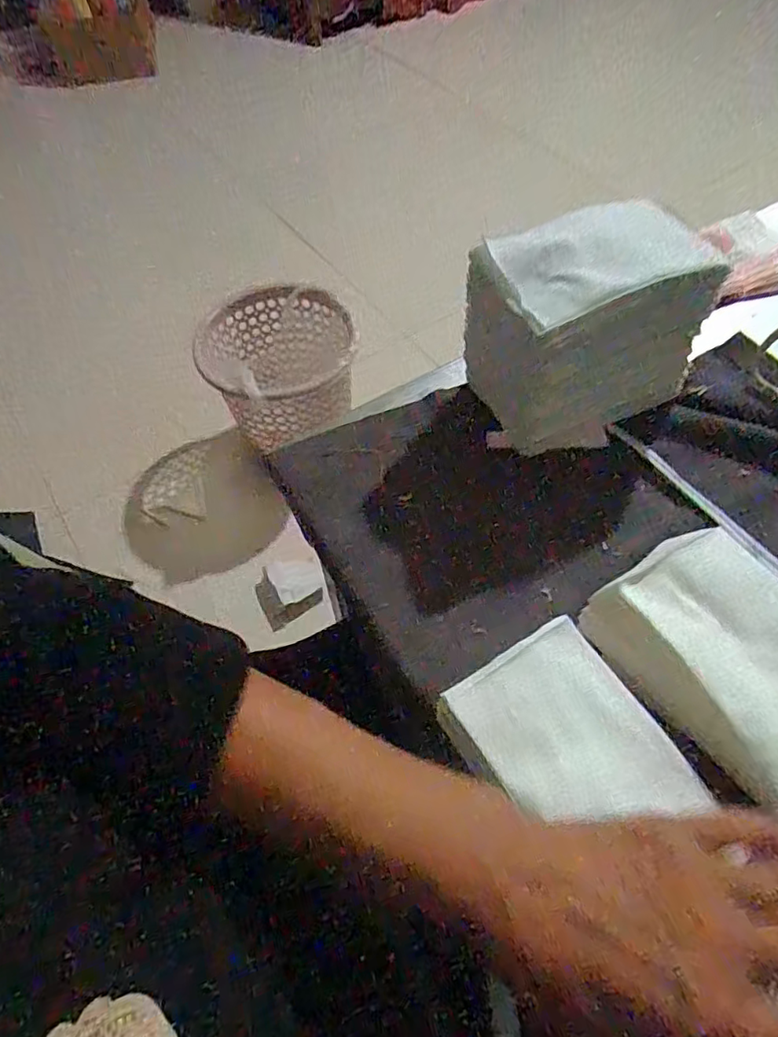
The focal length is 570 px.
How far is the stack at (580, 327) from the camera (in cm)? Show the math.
Endpoints: (466, 274), (728, 274)
Real size ~ 18.4 cm
Size in pixels = 728 - 466 = 262 px
Distance = focal length * real size / size in pixels = 570 * 18.4 / 262 = 40.0 cm
